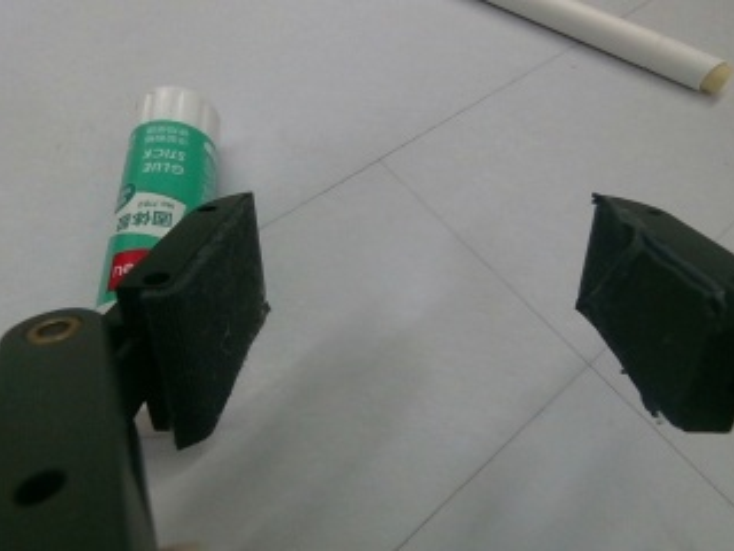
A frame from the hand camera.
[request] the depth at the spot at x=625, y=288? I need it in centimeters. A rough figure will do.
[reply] Looks like 9 centimeters.
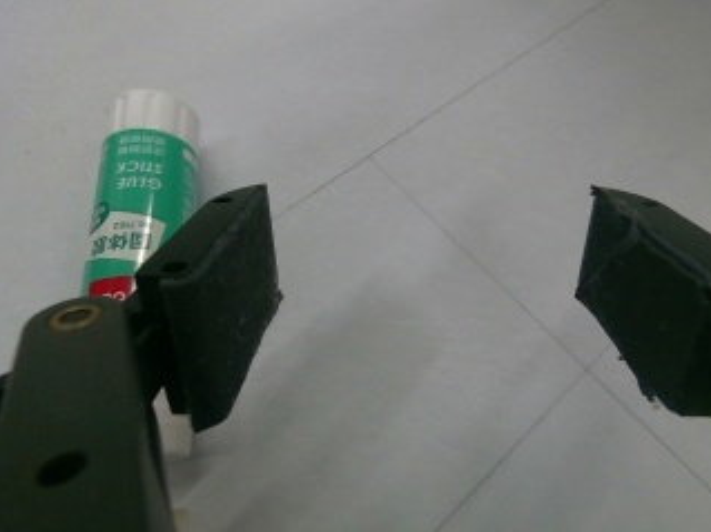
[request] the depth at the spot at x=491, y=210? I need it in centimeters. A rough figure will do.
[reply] Looks like 15 centimeters.
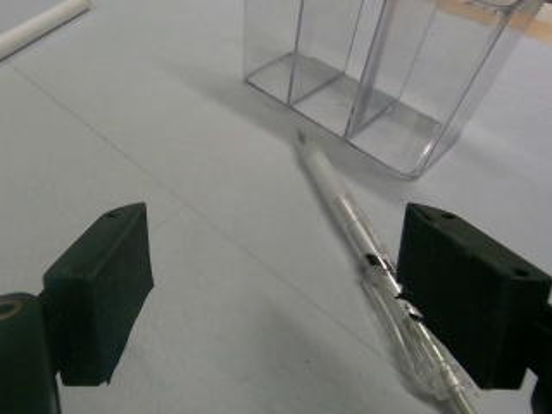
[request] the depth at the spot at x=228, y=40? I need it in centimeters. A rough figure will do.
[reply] Looks like 27 centimeters.
